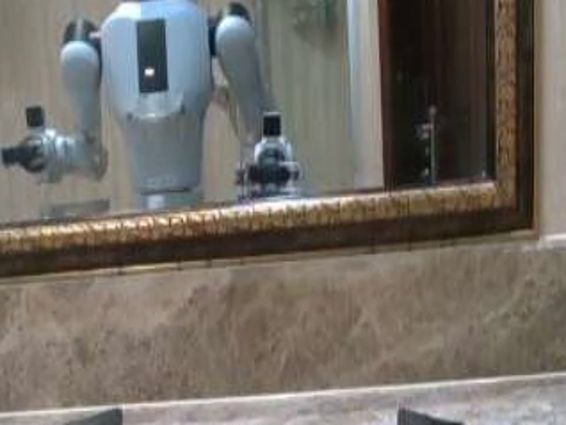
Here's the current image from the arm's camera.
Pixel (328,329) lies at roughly 0.683 m from the camera.
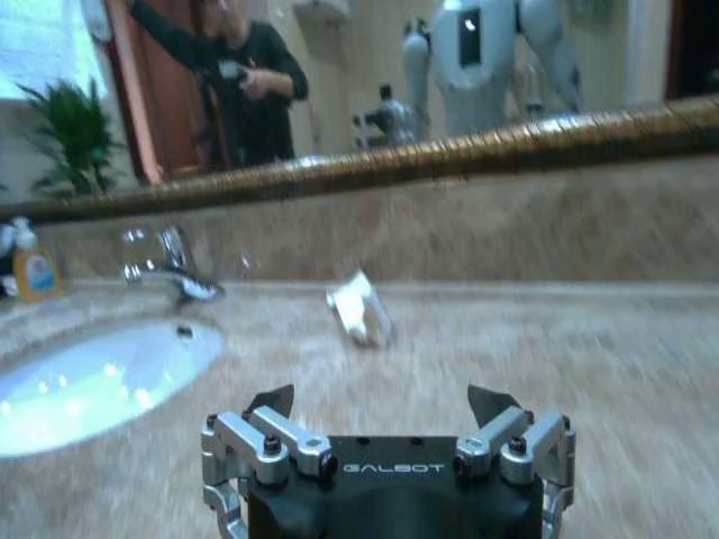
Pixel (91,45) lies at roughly 1.469 m from the camera.
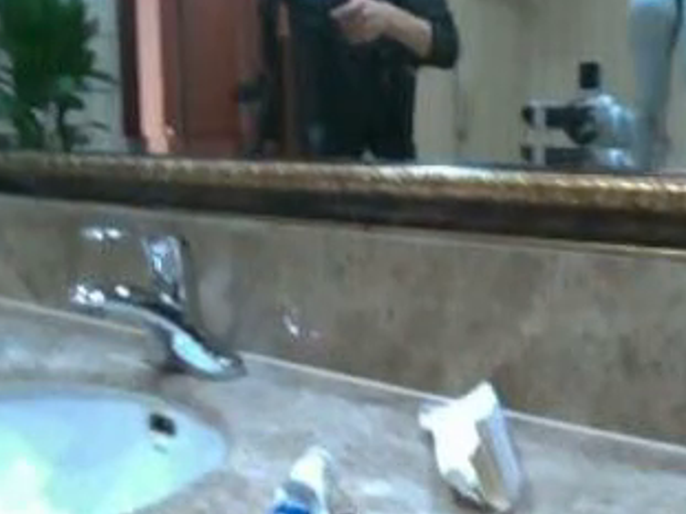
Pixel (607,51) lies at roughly 2.782 m from the camera.
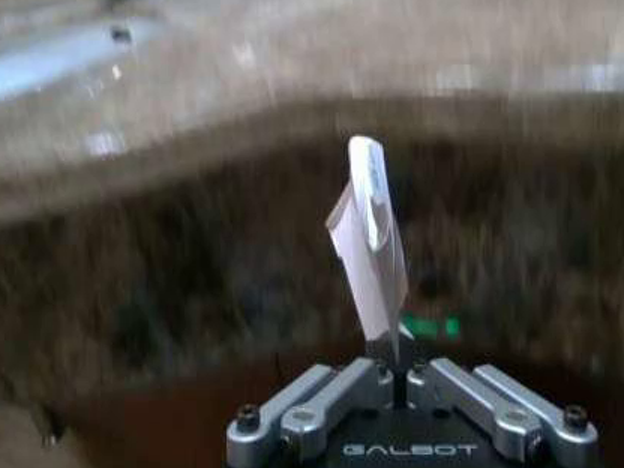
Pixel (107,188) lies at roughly 0.398 m from the camera.
